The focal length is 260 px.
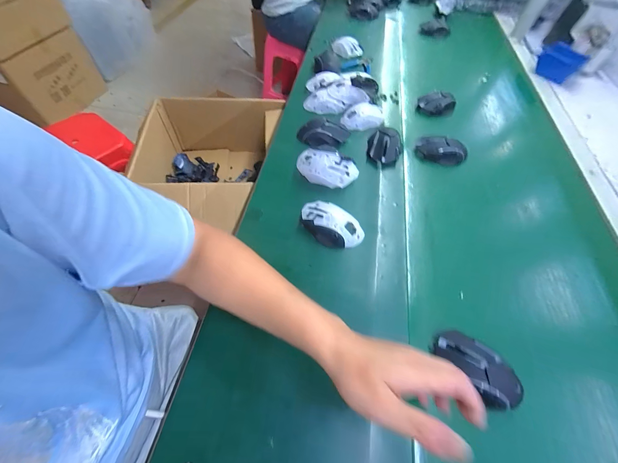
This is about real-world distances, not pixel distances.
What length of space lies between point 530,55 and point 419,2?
48.6 cm

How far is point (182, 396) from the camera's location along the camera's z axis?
1.132ft

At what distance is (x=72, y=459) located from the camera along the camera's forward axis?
264 millimetres

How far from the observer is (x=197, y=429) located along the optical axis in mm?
321

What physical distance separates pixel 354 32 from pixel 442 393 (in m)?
1.042

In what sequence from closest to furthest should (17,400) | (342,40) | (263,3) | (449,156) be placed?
(17,400) → (449,156) → (342,40) → (263,3)

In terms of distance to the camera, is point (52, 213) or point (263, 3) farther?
point (263, 3)

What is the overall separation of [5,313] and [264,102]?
779 millimetres

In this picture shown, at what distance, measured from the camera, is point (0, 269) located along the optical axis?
168 mm

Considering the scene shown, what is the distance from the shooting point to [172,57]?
6.200 ft

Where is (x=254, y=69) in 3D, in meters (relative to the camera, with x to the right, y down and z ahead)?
(-0.394, -1.167, 1.880)

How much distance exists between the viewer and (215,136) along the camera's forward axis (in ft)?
2.964

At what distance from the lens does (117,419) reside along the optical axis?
29.2cm

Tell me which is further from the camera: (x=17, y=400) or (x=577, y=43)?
(x=577, y=43)

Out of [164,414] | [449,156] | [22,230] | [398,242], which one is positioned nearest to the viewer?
[22,230]

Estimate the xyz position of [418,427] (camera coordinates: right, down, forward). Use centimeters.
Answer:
(8.9, 15.9, 21.2)

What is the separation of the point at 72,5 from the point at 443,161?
7.203 feet

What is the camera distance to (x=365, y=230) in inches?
18.70

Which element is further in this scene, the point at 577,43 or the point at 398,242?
the point at 577,43

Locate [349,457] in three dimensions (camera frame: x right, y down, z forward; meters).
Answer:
(0.047, 0.263, 0.304)

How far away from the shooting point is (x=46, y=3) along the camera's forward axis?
1280 millimetres

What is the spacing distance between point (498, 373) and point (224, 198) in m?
0.589

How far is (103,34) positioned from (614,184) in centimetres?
246.0
